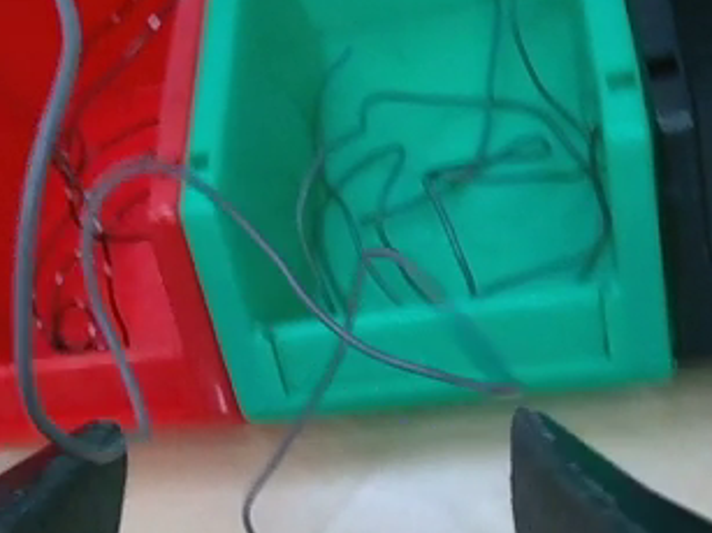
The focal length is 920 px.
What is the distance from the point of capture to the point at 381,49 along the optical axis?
0.352 metres

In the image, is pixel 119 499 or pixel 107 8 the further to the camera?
pixel 107 8

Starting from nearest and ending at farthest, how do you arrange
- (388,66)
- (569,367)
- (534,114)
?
(569,367)
(534,114)
(388,66)

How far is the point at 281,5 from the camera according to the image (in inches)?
12.69

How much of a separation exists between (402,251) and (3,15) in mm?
178

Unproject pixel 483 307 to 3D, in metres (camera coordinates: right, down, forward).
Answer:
(0.033, 0.011, 0.239)

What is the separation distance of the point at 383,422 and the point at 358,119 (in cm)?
11.8

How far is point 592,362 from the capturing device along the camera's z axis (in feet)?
0.772

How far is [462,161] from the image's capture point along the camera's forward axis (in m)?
0.315

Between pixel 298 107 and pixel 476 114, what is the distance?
6.2 cm

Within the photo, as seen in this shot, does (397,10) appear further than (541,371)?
Yes

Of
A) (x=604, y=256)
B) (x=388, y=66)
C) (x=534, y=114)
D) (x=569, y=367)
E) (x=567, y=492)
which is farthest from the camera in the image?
(x=388, y=66)

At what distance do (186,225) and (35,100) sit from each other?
163mm

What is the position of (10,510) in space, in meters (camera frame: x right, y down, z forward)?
(-0.038, 0.027, 0.099)

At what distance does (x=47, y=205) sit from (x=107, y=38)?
70 millimetres

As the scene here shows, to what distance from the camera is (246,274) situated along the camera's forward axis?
0.838ft

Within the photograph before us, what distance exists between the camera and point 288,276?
11.02 inches

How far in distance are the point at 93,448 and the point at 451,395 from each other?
0.465 ft

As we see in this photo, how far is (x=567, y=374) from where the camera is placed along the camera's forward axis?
238mm

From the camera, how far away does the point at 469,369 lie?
24.5cm

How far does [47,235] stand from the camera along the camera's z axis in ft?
1.182

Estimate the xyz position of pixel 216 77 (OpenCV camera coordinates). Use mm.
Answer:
(-40, -54, 266)

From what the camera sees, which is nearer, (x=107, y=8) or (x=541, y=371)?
(x=541, y=371)
